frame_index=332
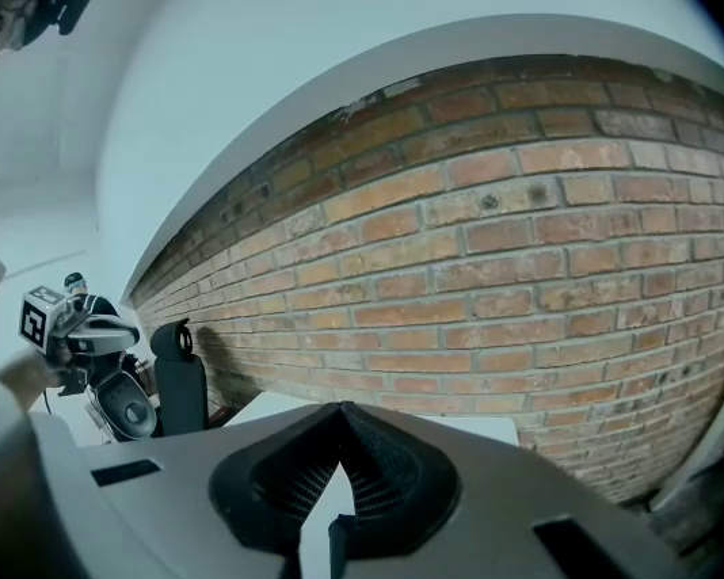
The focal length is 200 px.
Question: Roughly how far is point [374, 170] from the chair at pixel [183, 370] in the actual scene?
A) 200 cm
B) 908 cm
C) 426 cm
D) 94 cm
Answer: D)

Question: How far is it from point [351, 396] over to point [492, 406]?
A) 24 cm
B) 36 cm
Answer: B)

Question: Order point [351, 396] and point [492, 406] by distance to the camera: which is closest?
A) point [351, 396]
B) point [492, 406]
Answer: B)

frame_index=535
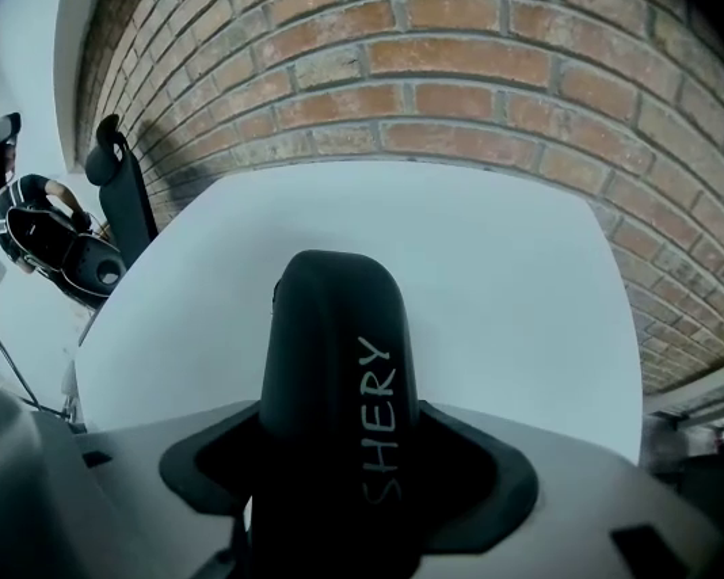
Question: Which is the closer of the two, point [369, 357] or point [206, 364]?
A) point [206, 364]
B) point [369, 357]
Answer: B)

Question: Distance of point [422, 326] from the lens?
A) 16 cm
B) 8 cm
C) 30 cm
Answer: A)

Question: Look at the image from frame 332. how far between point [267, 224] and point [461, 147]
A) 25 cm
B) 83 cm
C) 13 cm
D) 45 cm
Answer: D)

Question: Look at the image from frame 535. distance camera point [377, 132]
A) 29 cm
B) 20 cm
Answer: A)

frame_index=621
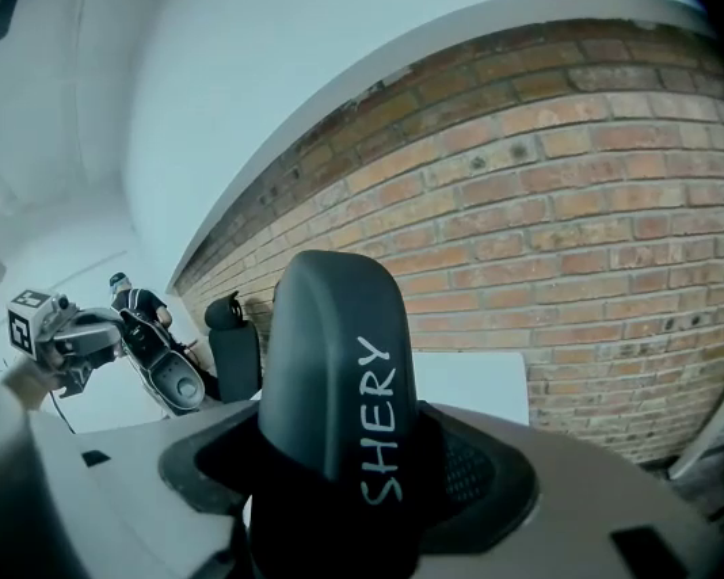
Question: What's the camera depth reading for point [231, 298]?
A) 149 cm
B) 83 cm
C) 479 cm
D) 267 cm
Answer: B)

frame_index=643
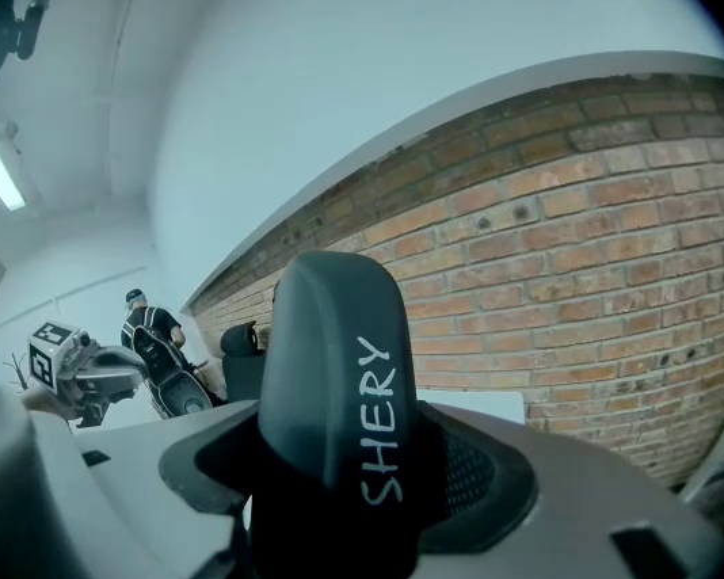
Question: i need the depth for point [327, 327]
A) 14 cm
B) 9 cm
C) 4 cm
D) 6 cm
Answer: B)

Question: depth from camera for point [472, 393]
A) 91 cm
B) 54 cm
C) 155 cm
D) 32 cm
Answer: B)

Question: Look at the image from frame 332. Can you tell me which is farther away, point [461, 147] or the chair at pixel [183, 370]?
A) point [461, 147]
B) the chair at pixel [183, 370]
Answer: B)

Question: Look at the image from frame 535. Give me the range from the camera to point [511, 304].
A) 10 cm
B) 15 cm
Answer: B)

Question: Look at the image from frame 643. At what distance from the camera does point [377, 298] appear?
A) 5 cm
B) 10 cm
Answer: B)

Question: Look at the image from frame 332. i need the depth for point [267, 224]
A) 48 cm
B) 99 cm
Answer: A)

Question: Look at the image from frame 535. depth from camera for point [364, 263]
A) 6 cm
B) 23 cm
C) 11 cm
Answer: C)

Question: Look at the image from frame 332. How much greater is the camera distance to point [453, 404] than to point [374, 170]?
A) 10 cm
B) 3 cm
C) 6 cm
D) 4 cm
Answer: C)

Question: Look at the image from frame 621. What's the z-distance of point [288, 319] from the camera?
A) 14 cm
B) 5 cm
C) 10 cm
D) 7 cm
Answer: C)

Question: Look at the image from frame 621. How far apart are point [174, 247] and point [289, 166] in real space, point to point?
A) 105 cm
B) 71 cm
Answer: A)

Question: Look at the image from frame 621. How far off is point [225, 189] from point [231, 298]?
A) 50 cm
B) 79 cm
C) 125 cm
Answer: A)

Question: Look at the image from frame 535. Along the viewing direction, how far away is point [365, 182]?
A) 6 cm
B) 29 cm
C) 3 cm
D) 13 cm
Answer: B)

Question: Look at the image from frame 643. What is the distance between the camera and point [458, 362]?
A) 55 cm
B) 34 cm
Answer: A)

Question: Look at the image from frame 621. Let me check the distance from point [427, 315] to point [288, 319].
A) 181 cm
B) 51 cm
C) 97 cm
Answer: B)

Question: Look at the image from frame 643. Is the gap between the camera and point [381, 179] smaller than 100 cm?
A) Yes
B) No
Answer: A)

